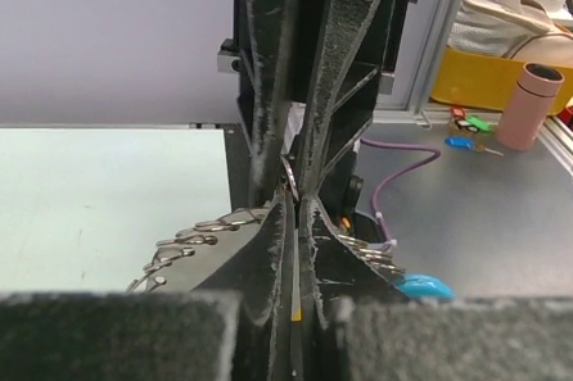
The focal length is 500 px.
The real width of the pink cylinder is roughly 6.2 cm.
The pink cylinder appears at a camera distance of 77.5 cm.
The span of the pink cylinder along its longest direction is 14.3 cm.
